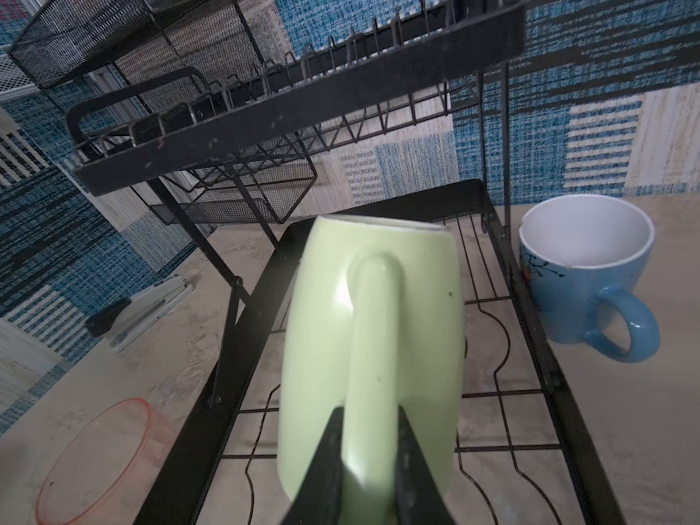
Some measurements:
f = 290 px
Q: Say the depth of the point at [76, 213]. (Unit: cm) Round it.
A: 59
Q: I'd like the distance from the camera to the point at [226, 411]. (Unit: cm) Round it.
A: 29
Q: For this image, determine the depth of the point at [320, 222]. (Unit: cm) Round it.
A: 12
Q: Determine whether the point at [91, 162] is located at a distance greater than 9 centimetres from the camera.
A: Yes.
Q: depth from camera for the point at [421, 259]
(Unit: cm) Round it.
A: 11
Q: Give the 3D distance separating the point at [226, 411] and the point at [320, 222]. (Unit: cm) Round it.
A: 25
